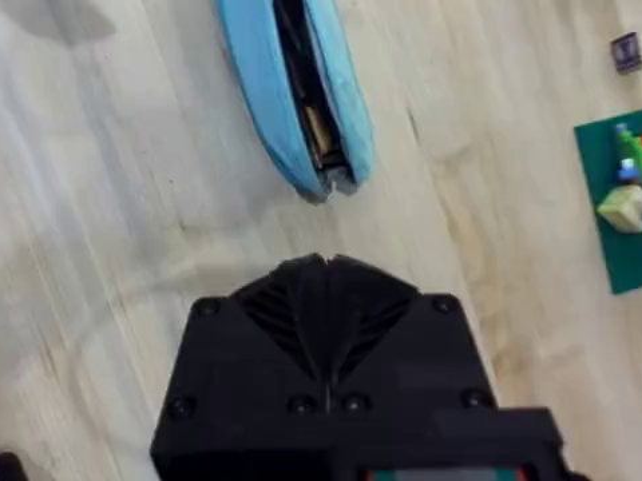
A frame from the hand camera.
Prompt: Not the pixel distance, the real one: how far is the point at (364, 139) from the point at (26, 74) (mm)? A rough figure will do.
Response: 257

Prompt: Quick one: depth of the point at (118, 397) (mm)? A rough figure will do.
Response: 378

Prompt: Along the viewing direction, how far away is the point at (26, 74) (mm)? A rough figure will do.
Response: 363

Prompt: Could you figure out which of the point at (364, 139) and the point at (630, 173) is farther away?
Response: point at (630, 173)

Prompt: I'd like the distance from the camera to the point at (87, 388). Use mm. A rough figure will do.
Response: 375

